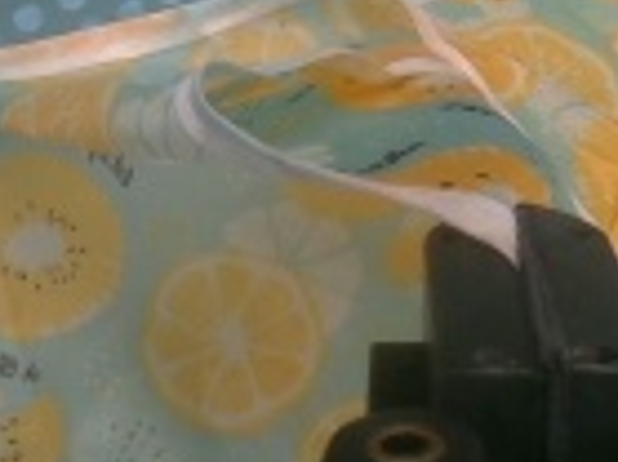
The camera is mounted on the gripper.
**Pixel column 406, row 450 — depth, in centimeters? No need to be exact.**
7 cm

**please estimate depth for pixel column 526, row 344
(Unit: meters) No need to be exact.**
0.09 m

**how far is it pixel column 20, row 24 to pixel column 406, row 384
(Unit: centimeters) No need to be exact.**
25 cm

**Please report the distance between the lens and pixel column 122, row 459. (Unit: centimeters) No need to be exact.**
25 cm

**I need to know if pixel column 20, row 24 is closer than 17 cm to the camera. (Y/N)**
N

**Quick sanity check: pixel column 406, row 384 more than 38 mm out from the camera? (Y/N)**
Y

